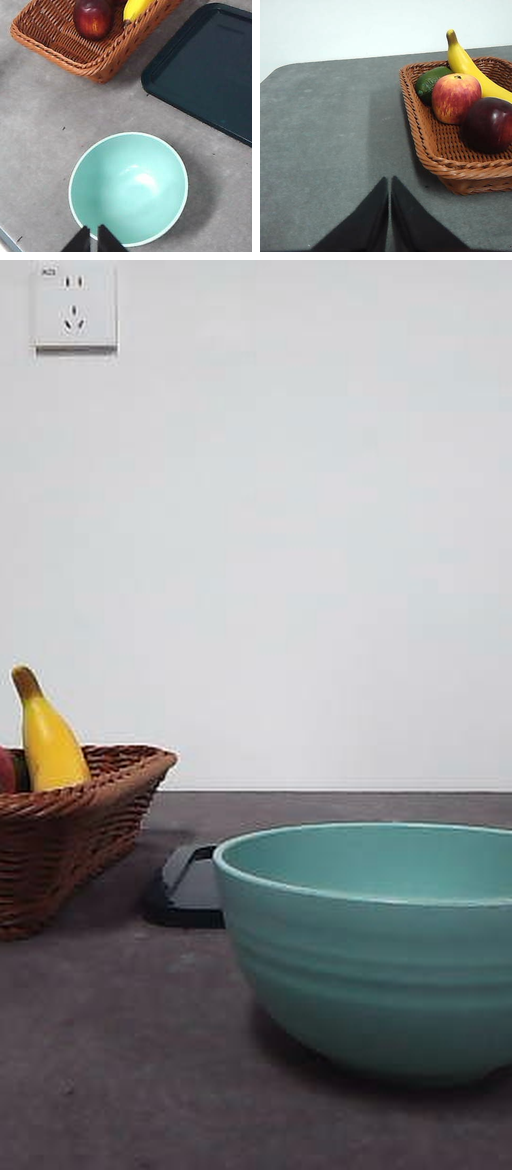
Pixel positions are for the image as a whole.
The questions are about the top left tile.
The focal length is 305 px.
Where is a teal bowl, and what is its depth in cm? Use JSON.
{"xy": [128, 186], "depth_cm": 35.7}
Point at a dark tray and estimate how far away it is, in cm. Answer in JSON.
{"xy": [236, 75], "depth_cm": 37.3}
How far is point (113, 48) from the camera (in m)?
0.375
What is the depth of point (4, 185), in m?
0.417
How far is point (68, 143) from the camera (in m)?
0.414
